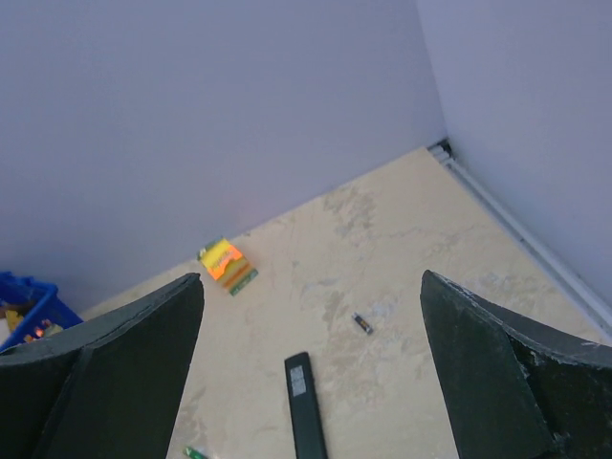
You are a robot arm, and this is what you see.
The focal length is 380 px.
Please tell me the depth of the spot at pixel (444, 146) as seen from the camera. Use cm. 81.4 cm
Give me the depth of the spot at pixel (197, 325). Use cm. 14.3 cm
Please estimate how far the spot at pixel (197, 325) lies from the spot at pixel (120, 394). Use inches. 2.2 in
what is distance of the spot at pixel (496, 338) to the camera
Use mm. 86 mm
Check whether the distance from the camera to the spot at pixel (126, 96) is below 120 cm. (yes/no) Yes
